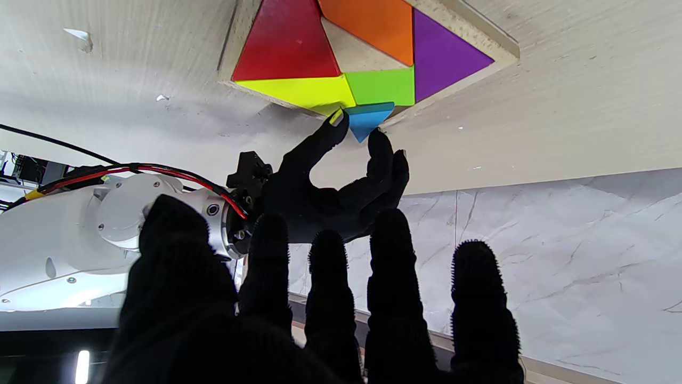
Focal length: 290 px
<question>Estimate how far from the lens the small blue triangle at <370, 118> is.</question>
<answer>It's roughly 26.4cm from the lens.</answer>
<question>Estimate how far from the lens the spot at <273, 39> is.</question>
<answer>It's roughly 18.6cm from the lens.</answer>
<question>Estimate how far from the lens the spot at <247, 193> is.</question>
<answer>It's roughly 29.6cm from the lens.</answer>
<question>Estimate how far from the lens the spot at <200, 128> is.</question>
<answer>It's roughly 38.6cm from the lens.</answer>
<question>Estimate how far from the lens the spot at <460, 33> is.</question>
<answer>It's roughly 16.5cm from the lens.</answer>
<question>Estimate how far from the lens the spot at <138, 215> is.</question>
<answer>It's roughly 26.8cm from the lens.</answer>
